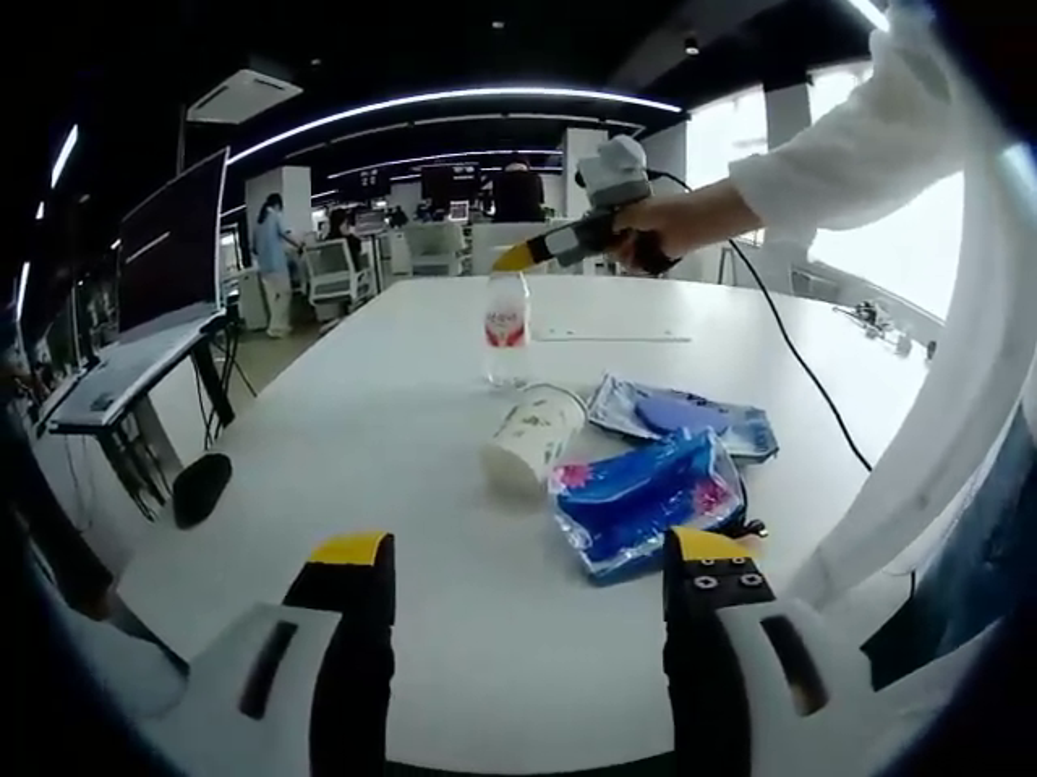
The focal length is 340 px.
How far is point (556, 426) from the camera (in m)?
0.27
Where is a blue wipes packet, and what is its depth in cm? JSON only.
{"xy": [618, 505], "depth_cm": 22.8}
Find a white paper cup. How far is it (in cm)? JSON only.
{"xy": [524, 452], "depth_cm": 25.0}
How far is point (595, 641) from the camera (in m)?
0.16
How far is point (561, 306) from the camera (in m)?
0.77
